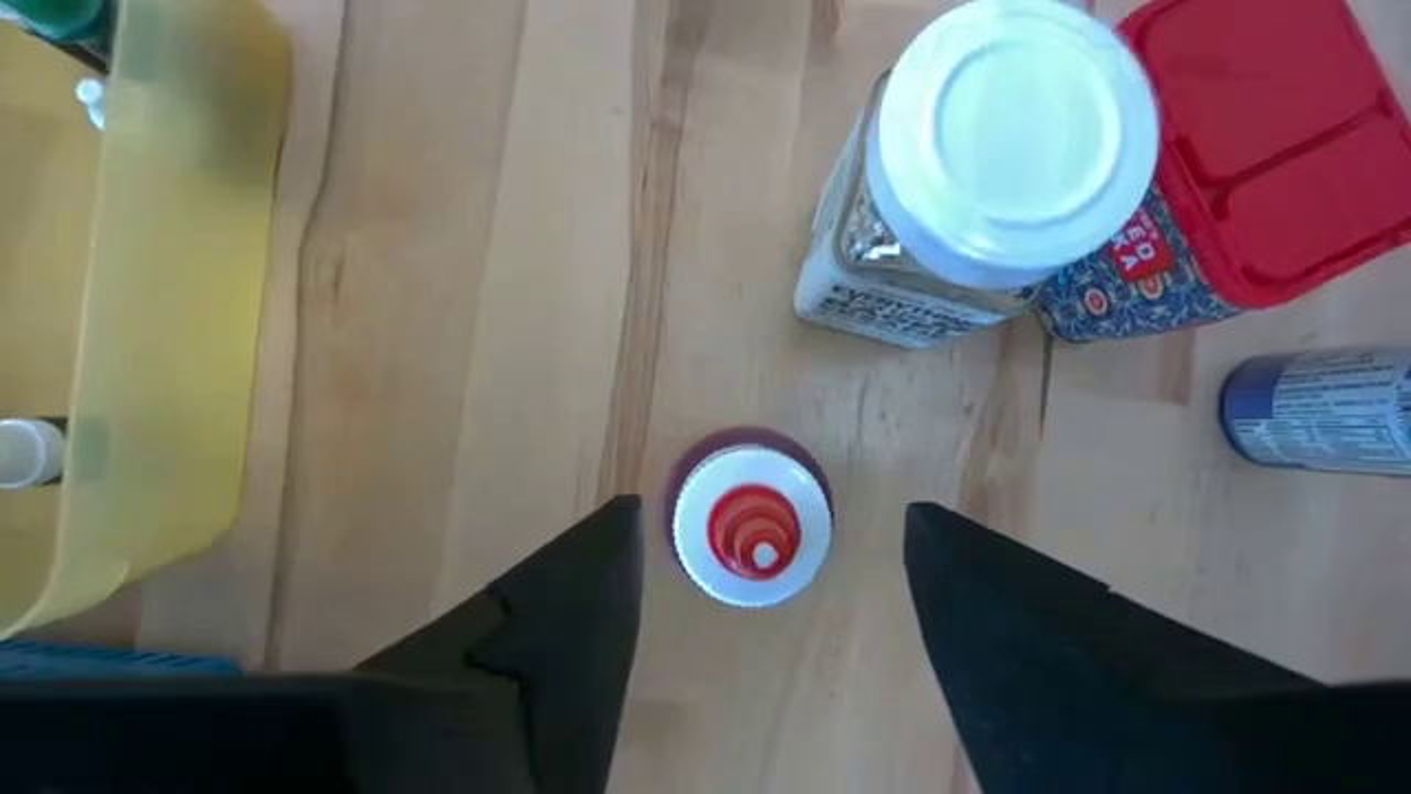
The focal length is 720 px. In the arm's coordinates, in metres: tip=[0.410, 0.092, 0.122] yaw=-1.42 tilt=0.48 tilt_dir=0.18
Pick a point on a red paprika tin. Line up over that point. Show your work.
Red paprika tin: pixel (1235, 155)
Where the gripper would land: (775, 527)
Offset right in the image ≈ 0.092 m
Offset up in the image ≈ 0.070 m
Image right, in the arm's axes = (cos(yaw), sin(yaw)) = (cos(-1.42), sin(-1.42)) = (0.150, -0.989)
Image up, in the arm's axes = (-sin(yaw), cos(yaw)) = (0.989, 0.150)
Move = offset right × image right + offset up × image up = 0.092 × (0.150, -0.989) + 0.070 × (0.989, 0.150) = (0.083, -0.080) m
Target = tip + move = (0.410, 0.092) + (0.083, -0.080) = (0.493, 0.012) m
Length of the move = √(0.083² + (-0.080)²) = 0.115 m
Already lined up (within 0.02 m)? 0.115 ≥ 0.02, so no
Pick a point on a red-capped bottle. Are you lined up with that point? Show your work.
Red-capped bottle: pixel (750, 523)
Where the gripper would land: (775, 527)
Offset right in the image ≈ -0.004 m
Offset up in the image ≈ 0.001 m
Image right, in the arm's axes = (cos(yaw), sin(yaw)) = (cos(-1.42), sin(-1.42)) = (0.150, -0.989)
Image up, in the arm's axes = (-sin(yaw), cos(yaw)) = (0.989, 0.150)
Move = offset right × image right + offset up × image up = -0.004 × (0.150, -0.989) + 0.001 × (0.989, 0.150) = (0.000, 0.004) m
Target = tip + move = (0.410, 0.092) + (0.000, 0.004) = (0.410, 0.096) m
Length of the move = √(0.000² + 0.004²) = 0.004 m
Lined up (within 0.02 m)? 0.004 < 0.02, so yes
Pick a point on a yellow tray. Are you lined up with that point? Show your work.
Yellow tray: pixel (133, 331)
Where the gripper would land: (775, 527)
Offset right in the image ≈ -0.146 m
Offset up in the image ≈ 0.042 m
Image right, in the arm's axes = (cos(yaw), sin(yaw)) = (cos(-1.42), sin(-1.42)) = (0.150, -0.989)
Image up, in the arm's axes = (-sin(yaw), cos(yaw)) = (0.989, 0.150)
Move = offset right × image right + offset up × image up = -0.146 × (0.150, -0.989) + 0.042 × (0.989, 0.150) = (0.020, 0.151) m
Target = tip + move = (0.410, 0.092) + (0.020, 0.151) = (0.430, 0.243) m
Length of the move = √(0.020² + 0.151²) = 0.152 m
Lined up (within 0.02 m)? 0.152 ≥ 0.02, so no
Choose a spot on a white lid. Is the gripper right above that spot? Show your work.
White lid: pixel (982, 164)
Where the gripper would land: (775, 527)
Offset right in the image ≈ 0.032 m
Offset up in the image ≈ 0.056 m
Image right, in the arm's axes = (cos(yaw), sin(yaw)) = (cos(-1.42), sin(-1.42)) = (0.150, -0.989)
Image up, in the arm's axes = (-sin(yaw), cos(yaw)) = (0.989, 0.150)
Move = offset right × image right + offset up × image up = 0.032 × (0.150, -0.989) + 0.056 × (0.989, 0.150) = (0.060, -0.023) m
Target = tip + move = (0.410, 0.092) + (0.060, -0.023) = (0.470, 0.069) m
Length of the move = √(0.060² + (-0.023)²) = 0.064 m
Lined up (within 0.02 m)? 0.064 ≥ 0.02, so no
